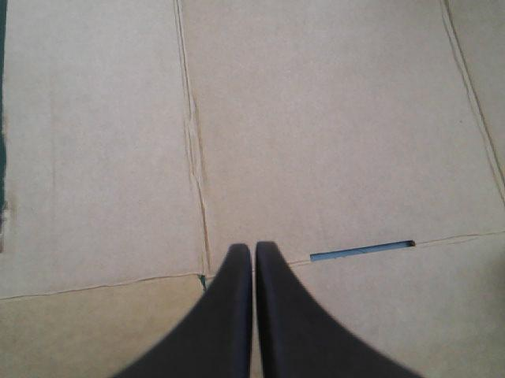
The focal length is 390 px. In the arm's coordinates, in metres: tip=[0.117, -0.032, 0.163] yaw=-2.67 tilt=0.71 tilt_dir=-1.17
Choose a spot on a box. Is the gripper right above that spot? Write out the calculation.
Box: at (316, 118)
Where the gripper would land: (243, 288)
Gap right in the picture: about 0.049 m
Gap up in the picture: about 0.105 m
Picture right, in the arm's axes = (cos(yaw), sin(yaw)) = (cos(-2.67), sin(-2.67)) = (-0.891, -0.454)
Picture up, in the arm's axes = (-sin(yaw), cos(yaw)) = (0.454, -0.891)
Move = gap right * picture right + gap up * picture up = 0.049 * (-0.891, -0.454) + 0.105 * (0.454, -0.891) = (0.004, -0.116) m
Target = tip + move = (0.117, -0.032) + (0.004, -0.116) = (0.121, -0.148) m
Length of the move = sqrt(0.004^2 + (-0.116)^2) = 0.116 m
Lined up (within 0.02 m)? 0.116 >= 0.02, so no
